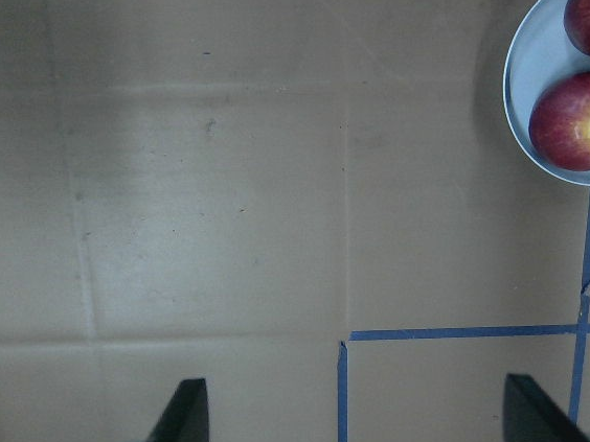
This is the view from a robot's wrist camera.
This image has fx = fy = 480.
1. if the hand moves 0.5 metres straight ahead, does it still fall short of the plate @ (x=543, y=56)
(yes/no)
No.
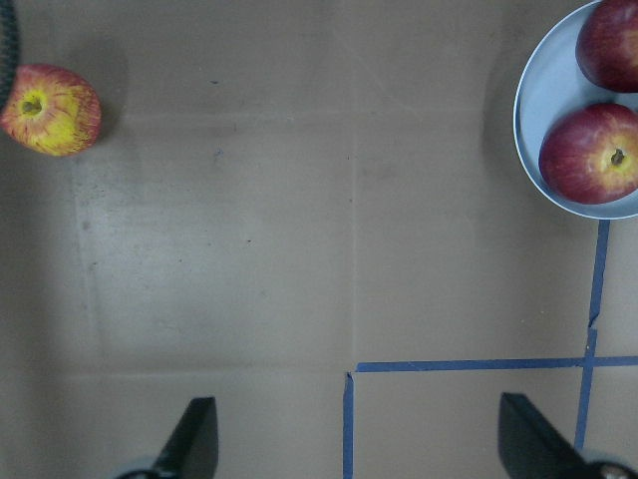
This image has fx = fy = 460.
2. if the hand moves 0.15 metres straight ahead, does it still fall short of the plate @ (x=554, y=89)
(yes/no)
Yes.
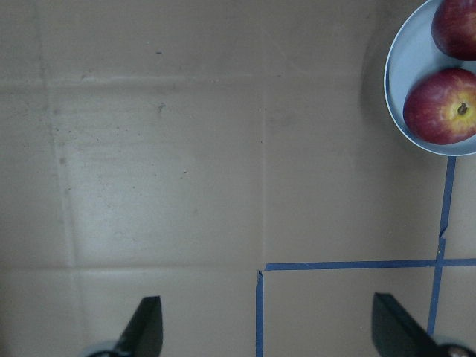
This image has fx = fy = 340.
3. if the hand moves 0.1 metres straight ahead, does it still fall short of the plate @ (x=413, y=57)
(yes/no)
Yes.
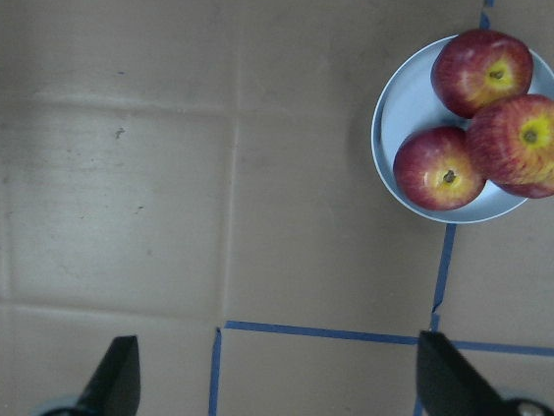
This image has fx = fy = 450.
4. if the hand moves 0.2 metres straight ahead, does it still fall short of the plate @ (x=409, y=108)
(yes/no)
Yes.
